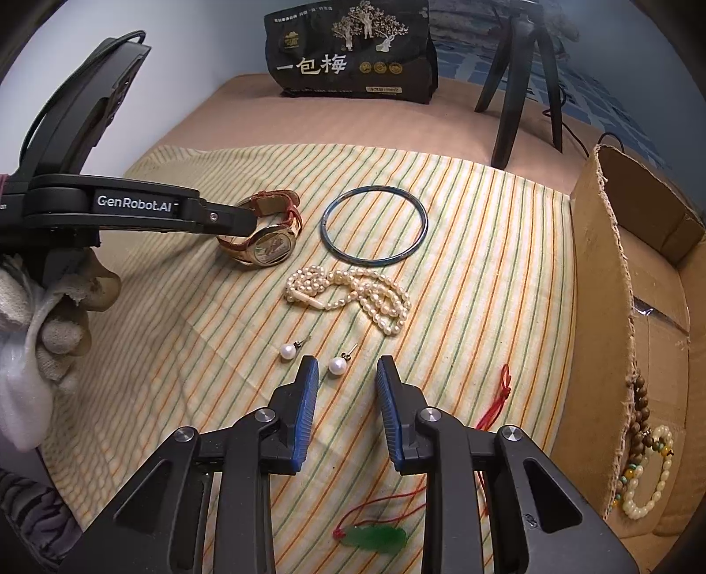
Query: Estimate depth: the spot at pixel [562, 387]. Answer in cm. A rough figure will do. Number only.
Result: 10
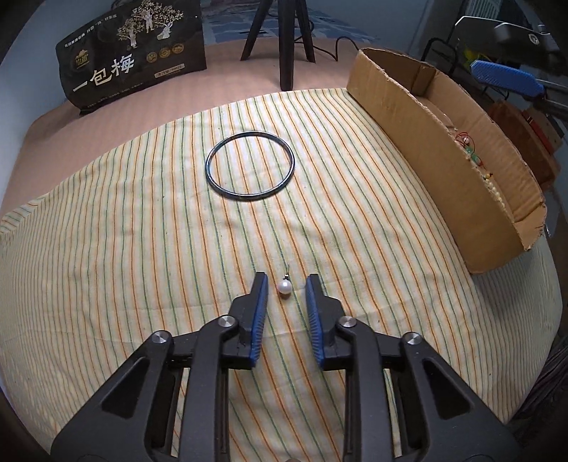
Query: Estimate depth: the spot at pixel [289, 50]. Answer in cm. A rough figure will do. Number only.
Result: 20
